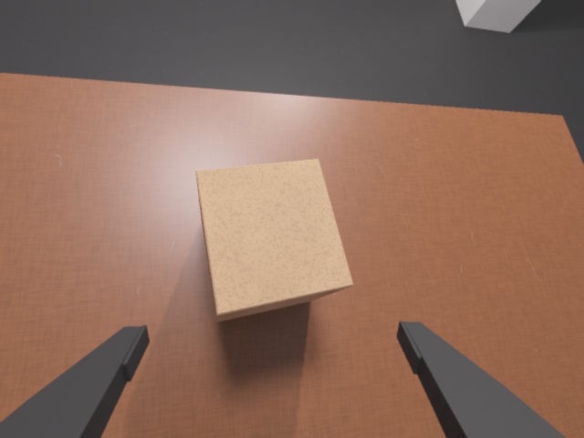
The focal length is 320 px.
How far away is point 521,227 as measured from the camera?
1.147 ft

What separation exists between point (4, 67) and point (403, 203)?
46.47 inches

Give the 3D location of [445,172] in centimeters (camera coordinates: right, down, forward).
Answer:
(16.8, -5.0, 35.2)

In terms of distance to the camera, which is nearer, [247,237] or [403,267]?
[247,237]

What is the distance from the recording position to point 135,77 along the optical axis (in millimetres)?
1002

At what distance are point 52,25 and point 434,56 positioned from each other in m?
1.383

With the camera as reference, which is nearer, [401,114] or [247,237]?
[247,237]

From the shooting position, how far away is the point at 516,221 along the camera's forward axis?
351 millimetres

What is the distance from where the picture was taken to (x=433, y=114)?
37.8cm

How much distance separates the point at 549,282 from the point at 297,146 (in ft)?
0.970

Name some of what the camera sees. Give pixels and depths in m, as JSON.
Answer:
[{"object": "box", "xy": [269, 237], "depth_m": 0.187}]

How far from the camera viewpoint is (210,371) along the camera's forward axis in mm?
239

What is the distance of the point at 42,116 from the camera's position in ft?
0.903

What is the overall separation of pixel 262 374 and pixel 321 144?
0.714 feet

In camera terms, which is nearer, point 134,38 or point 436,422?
point 436,422

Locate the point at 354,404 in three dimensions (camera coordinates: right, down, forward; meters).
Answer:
(0.049, 0.146, 0.253)

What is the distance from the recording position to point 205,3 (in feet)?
3.825

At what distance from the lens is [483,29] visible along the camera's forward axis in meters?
1.480
